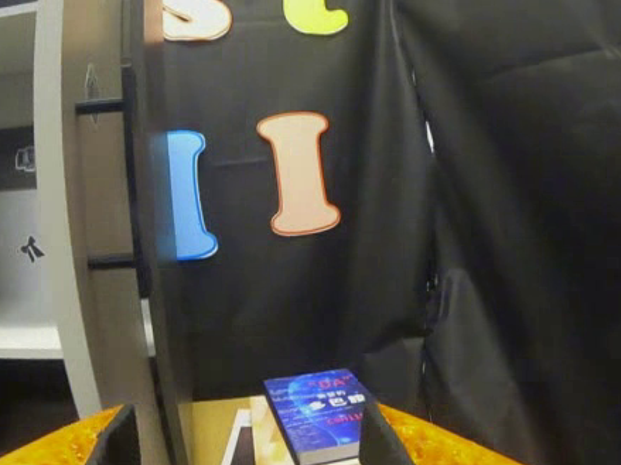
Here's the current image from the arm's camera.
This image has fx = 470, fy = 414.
distance from point (454, 7) to point (197, 72) in inches?
Answer:
21.8 in
What's the range from the camera to point (579, 255) in inches?
Answer:
25.2 in
Point (616, 151) vs point (446, 297): is the first one nearer the camera? Return a boolean.
Answer:
true
Tell me the distance between the camera and point (481, 232). Use inches.
Answer:
34.3 in
Is the separation between point (197, 72) and the camera under 17 in? Return a boolean.
Answer:
false
Pick the nearer of point (454, 7) and point (454, 262).
Answer:
point (454, 7)
